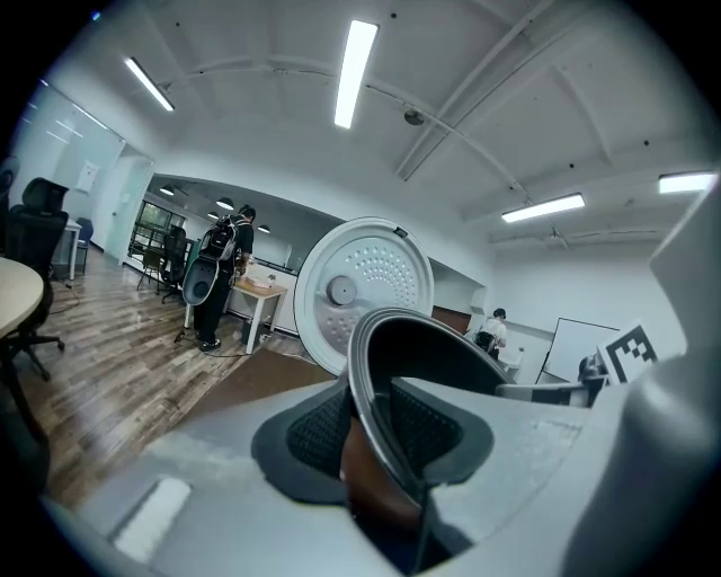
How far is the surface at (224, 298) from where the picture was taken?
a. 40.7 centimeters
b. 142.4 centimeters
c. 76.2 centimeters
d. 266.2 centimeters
b.
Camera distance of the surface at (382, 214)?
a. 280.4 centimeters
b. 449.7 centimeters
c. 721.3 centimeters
a.
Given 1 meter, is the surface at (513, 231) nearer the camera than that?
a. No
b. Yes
a.
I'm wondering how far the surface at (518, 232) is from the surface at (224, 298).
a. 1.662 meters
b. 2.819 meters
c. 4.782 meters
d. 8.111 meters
c.
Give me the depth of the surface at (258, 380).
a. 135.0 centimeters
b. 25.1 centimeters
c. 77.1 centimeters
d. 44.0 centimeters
d.
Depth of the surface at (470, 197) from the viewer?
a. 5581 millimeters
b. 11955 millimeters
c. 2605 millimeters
c.
